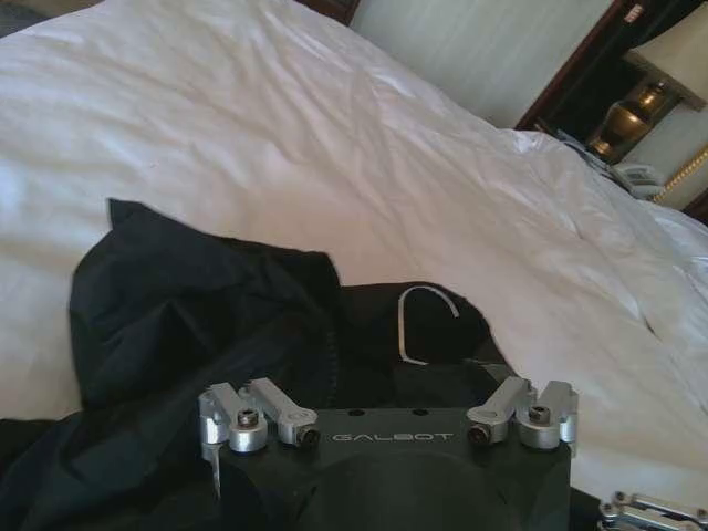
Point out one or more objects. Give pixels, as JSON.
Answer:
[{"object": "black cloth", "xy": [189, 300]}]

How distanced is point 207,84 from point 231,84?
0.051m

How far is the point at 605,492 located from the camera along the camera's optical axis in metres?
0.417

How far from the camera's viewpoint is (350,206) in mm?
536

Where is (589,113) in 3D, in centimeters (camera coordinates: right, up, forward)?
(168.8, 114.3, 313.1)

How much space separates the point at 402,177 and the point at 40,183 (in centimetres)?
50.2

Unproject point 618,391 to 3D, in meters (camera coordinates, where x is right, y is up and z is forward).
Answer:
(0.345, -0.158, 0.567)

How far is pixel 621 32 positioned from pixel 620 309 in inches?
121.50

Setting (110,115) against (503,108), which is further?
(503,108)

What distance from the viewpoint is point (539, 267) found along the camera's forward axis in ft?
2.422

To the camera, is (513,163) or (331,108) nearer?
(331,108)

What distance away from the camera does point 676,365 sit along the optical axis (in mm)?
725

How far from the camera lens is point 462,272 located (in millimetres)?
581

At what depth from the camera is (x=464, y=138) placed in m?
1.103

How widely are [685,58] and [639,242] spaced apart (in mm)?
1462

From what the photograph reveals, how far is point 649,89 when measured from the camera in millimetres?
2090

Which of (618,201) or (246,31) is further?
(618,201)

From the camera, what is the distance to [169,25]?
0.671m
